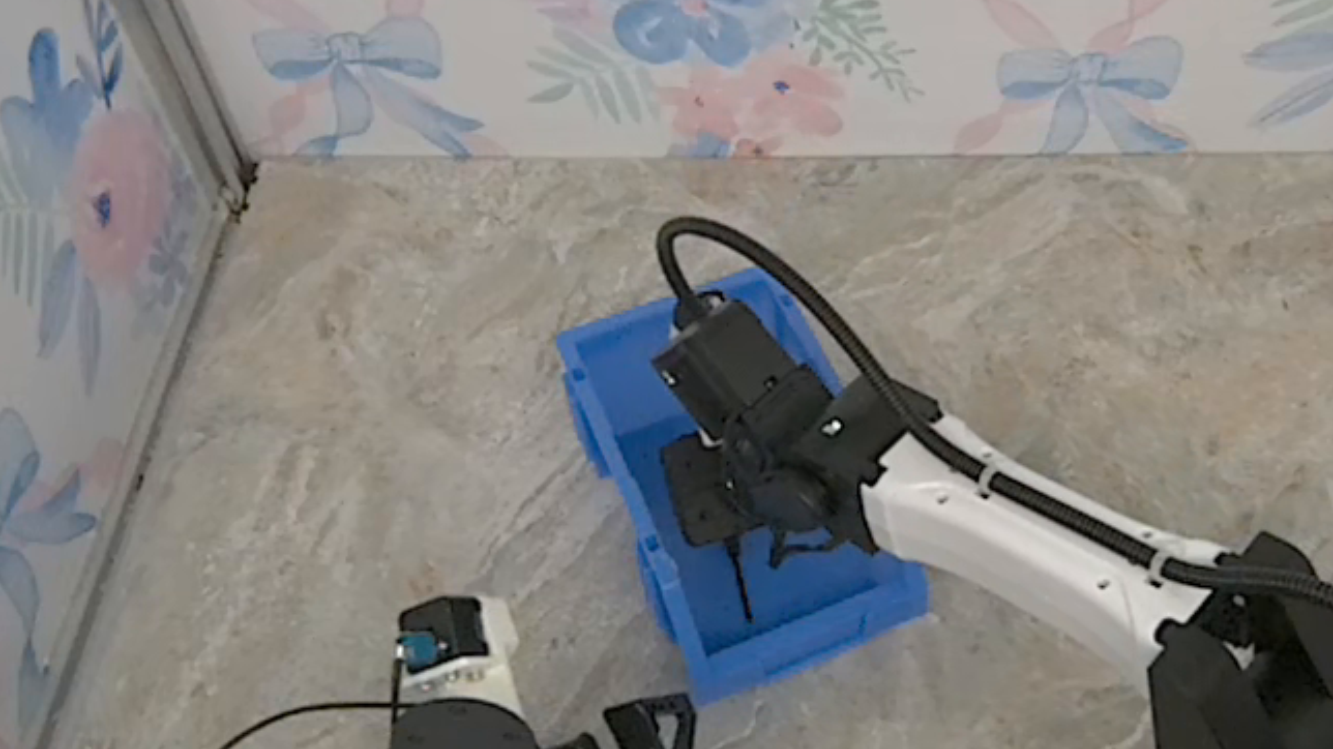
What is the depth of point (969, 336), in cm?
112.6
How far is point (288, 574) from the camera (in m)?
1.000
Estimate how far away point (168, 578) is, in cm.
99.9
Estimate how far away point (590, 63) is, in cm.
118.7
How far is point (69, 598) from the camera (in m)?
1.043
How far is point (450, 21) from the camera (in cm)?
115.4
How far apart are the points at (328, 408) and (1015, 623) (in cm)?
50.3
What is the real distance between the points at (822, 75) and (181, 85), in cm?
48.5
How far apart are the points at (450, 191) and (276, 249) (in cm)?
13.6
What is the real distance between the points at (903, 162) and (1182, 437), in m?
0.323
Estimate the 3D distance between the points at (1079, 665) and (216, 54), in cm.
78.2
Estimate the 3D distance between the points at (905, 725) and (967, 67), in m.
0.511
